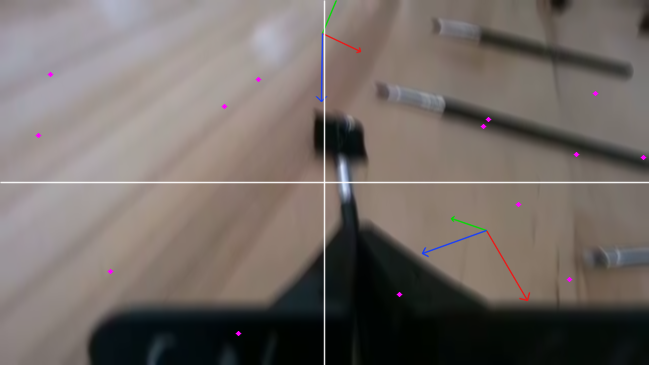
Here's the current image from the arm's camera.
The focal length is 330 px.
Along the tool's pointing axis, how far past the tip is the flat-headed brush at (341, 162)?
0.4in
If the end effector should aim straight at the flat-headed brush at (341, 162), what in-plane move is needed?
left by 0.2in and up by 1.0in
